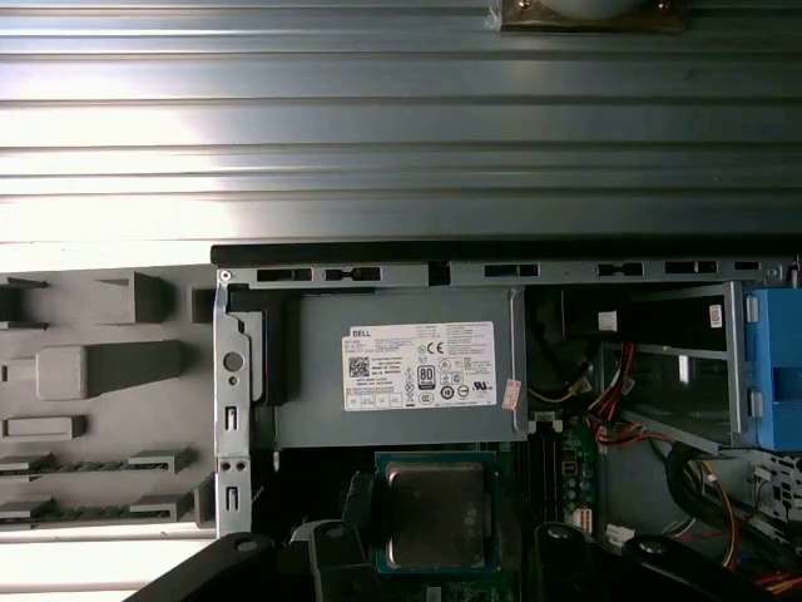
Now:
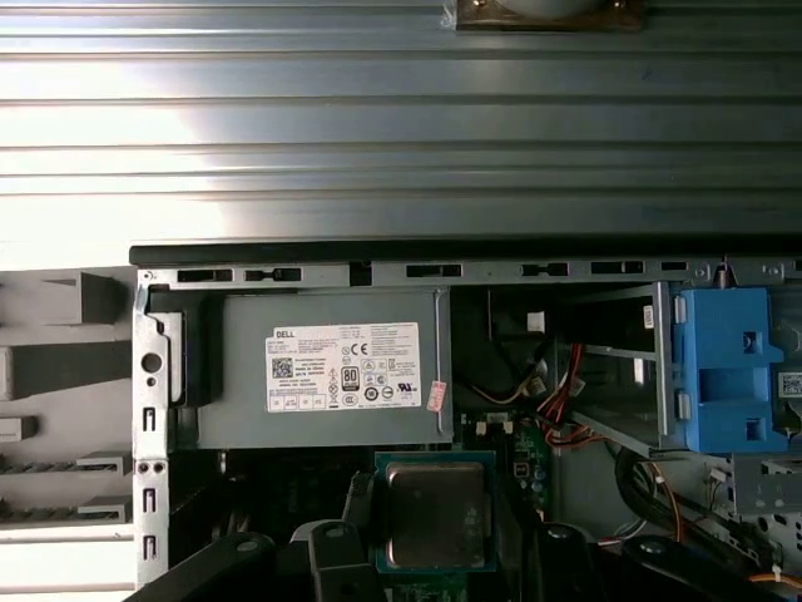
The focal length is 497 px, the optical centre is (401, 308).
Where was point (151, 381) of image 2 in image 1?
[232, 380]
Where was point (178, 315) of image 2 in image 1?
[258, 314]
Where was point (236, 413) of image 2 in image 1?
[313, 411]
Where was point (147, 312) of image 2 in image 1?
[228, 312]
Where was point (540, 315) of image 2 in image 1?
[612, 314]
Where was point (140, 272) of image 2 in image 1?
[219, 272]
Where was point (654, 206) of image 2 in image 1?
[698, 206]
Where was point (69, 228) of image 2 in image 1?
[116, 228]
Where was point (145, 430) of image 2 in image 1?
[227, 429]
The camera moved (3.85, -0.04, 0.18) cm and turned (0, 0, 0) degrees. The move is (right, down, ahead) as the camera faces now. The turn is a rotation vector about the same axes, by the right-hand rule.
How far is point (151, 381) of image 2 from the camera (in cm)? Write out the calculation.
In image 1: (232, 380)
Lens distortion: small
Corrected for the turn = (232, 380) rotated by (0, 0, 0) degrees = (232, 380)
Parallax in x = 232 - 151 = 81 px
Pixels from centre = 232 - 401 = -169 px
Depth = (focal length * move right - pixels from centre * move ahead) / parallax = (497 * 3.85 - (-169) * 0.18) / 81 = (1913.45 - (-30.42)) / 81 = 1943.87 / 81 = 24.0 cm
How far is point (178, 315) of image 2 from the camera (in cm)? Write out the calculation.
In image 1: (258, 314)
Lens distortion: small
Corrected for the turn = (258, 314) rotated by (0, 0, 0) degrees = (258, 314)
Parallax in x = 258 - 178 = 80 px
Pixels from centre = 258 - 401 = -143 px
Depth = (focal length * move right - pixels from centre * move ahead) / parallax = (497 * 3.85 - (-143) * 0.18) / 80 = (1913.45 - (-25.74)) / 80 = 1939.19 / 80 = 24.2 cm
